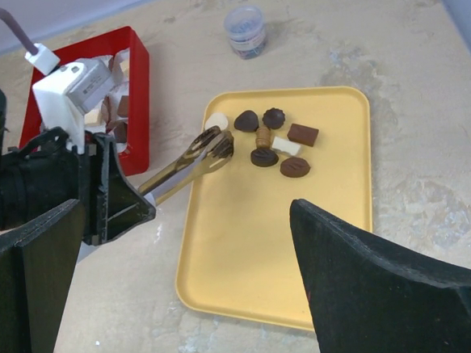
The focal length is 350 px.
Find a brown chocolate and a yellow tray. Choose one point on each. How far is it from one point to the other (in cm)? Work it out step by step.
Brown chocolate: at (300, 134), depth ≈ 45.0 cm
Yellow tray: at (239, 279), depth ≈ 42.0 cm
Gap in the image plane ≈ 19.6 cm
Depth gap = 45.0 − 42.0 = 3.0 cm
Distance = √(gap in the image plane² + depth gap²) = √(19.6² + 3.0²) = 19.8 cm
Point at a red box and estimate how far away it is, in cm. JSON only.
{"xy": [103, 45], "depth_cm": 62.0}
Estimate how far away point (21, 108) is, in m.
0.69
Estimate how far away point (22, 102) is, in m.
0.69
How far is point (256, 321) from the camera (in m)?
0.40
